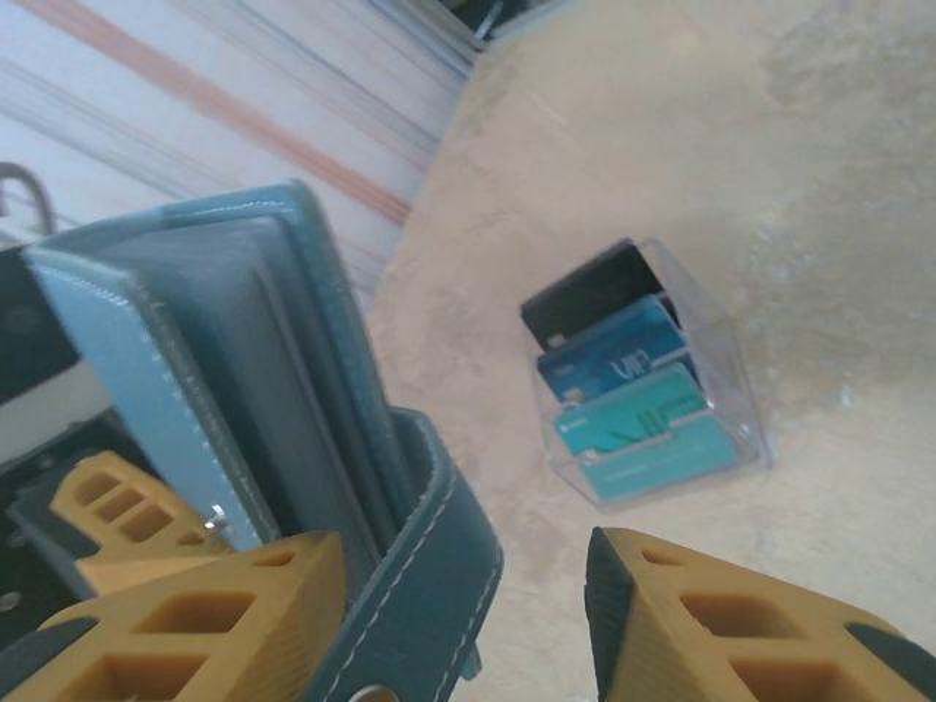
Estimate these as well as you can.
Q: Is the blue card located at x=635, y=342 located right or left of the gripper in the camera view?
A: Right.
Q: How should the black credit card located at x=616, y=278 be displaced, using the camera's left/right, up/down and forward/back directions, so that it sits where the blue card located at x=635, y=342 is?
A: Right by 0.01 m, down by 0.04 m, back by 0.01 m.
